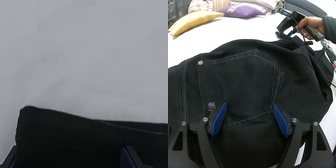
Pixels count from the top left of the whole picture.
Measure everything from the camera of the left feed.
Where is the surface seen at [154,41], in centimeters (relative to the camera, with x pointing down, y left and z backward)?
(-4.0, -6.5, -15.9)

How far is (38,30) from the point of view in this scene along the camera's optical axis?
140 millimetres

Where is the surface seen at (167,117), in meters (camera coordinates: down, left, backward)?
(0.027, -0.069, -0.139)

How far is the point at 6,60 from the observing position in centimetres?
12.8

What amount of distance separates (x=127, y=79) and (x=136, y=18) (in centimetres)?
6.5

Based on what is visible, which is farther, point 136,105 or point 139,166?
point 136,105

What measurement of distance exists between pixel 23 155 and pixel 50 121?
0.100ft

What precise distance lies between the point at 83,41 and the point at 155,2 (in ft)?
0.337

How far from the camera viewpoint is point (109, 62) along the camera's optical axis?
0.143m

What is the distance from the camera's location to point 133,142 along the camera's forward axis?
0.420 feet

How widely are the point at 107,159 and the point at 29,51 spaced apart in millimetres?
100

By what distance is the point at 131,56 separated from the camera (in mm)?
148

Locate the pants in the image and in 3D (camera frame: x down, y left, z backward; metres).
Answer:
(101, 156), at (0.052, -0.013, -0.124)

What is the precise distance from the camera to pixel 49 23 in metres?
0.144

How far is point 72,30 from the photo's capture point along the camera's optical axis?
0.477 feet

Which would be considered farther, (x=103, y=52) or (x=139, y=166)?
(x=103, y=52)

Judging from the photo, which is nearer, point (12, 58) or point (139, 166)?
point (139, 166)

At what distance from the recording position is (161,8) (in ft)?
0.577
